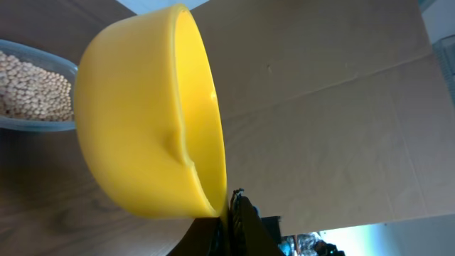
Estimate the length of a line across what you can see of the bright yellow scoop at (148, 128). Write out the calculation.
Physical span ≈ 7.2 cm
Endpoints: (130, 18), (163, 217)
Apparent span = √((163 - 130)² + (217 - 18)²) = 202 px
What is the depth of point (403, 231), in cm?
234.6
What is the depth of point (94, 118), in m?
0.072
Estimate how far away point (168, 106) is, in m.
0.068
